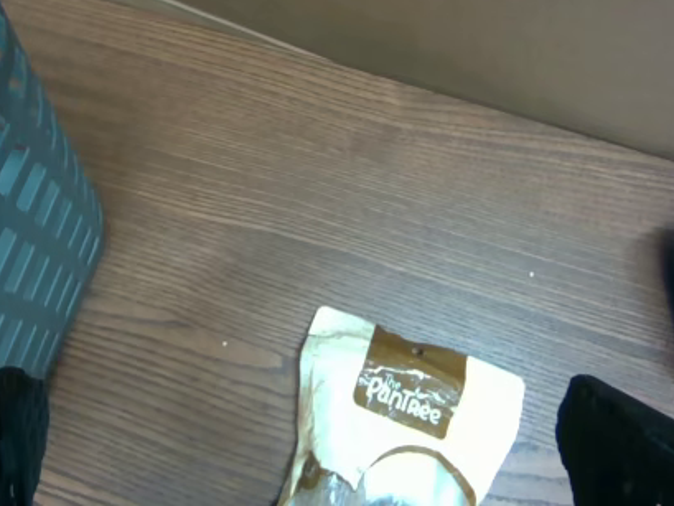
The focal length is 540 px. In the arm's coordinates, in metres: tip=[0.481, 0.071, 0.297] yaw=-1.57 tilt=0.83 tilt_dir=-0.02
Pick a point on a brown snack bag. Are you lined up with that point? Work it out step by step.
Brown snack bag: pixel (411, 407)
Going straight down, the gripper lands at: (280, 417)
Error right in the picture ~ 0.086 m
Error up in the picture ~ 0.007 m
Picture right, in the arm's axes = (cos(yaw), sin(yaw)) = (cos(-1.57), sin(-1.57)) = (0.001, -1.000)
Picture up, in the arm's axes = (-sin(yaw), cos(yaw)) = (1.000, 0.001)
Move = error right * picture right + error up * picture up = 0.086 * (0.001, -1.000) + 0.007 * (1.000, 0.001) = (0.007, -0.086) m
New position = tip + move = (0.481, 0.071) + (0.007, -0.086) = (0.488, -0.015) m
Distance to move = sqrt(0.007**2 + (-0.086)**2) = 0.086 m
Lined up (within 0.02 m)? 0.086 >= 0.02, so no
